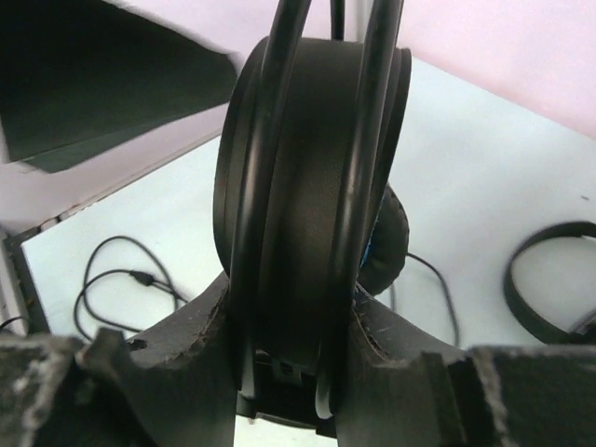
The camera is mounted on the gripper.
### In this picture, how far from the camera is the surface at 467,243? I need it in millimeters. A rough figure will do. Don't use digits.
Four hundred sixty-seven millimetres

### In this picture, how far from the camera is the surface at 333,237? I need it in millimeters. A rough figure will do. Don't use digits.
Ninety-three millimetres

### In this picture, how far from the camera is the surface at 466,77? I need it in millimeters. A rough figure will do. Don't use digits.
Six hundred sixty-eight millimetres

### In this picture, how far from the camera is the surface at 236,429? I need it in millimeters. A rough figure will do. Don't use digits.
Three hundred sixty-six millimetres

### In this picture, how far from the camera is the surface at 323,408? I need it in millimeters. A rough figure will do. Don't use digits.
One hundred ten millimetres

